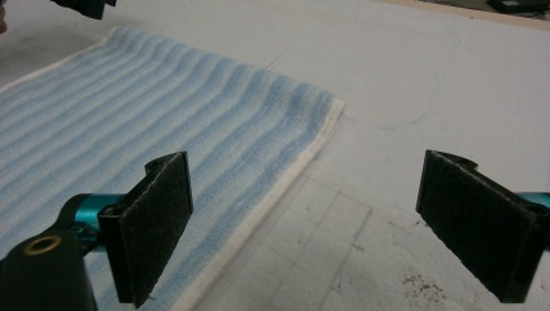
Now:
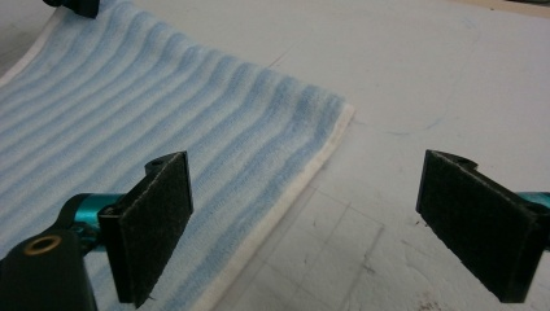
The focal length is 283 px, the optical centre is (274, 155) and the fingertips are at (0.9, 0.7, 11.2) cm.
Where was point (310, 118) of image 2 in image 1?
[303, 113]
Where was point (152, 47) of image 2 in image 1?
[153, 52]
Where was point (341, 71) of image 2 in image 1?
[332, 72]
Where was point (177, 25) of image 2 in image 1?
[176, 32]
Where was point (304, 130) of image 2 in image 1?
[297, 123]
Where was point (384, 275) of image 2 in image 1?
[372, 252]
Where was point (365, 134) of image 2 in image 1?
[354, 128]
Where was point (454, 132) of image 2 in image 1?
[437, 127]
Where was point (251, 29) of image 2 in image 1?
[247, 34]
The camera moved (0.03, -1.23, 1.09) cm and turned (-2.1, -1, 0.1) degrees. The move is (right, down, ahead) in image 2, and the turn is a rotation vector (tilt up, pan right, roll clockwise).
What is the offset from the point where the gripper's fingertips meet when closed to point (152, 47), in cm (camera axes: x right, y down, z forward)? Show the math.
In image 1: (153, 52)
Lens distortion: small
With the camera's turn undone = (153, 52) rotated by (2.1, 1, -0.1) degrees = (157, 41)
Parallax in y = 41 - 47 = -6 px, too small to triangulate
Depth ≈ 25.0 cm
Right of the camera = (x - centre x) × depth / focal length = (152 - 274) × 25.0 / 283 = -10.8 cm
Down from the camera = (y - centre y) × depth / focal length = (47 - 155) × 25.0 / 283 = -9.5 cm
Offset = (right, down, depth) - fingertips = (-10.8, -9.5, 25.0) - (0.9, 0.7, 11.2) = (-11.7, -10.2, 13.8) cm
Would closing now pinch that exact spot? no
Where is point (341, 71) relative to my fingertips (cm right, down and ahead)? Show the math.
In image 1: (332, 72)
Lens distortion: small
With the camera's turn undone = (332, 72) rotated by (2.1, 1, -0.1) degrees = (338, 60)
Parallax in y = 60 - 71 = -11 px
Pixels from centre = 60 - 155 = -95 px
Depth = (focal length × move down - pixels from centre × move ahead) / parallax = (283 × (-1.23) - (-95) × 1.09) / (-11) = (-348.09 - (-103.55)) / (-11) = -244.54 / (-11) = 22.2 cm
Right of the camera = (x - centre x) × depth / focal length = (341 - 274) × 22.2 / 283 = 5.3 cm
Down from the camera = (y - centre y) × depth / focal length = (71 - 155) × 22.2 / 283 = -6.6 cm
Offset = (right, down, depth) - fingertips = (5.3, -6.6, 22.2) - (0.9, 0.7, 11.2) = (4.4, -7.3, 11.0) cm
Would closing now pinch that exact spot? no
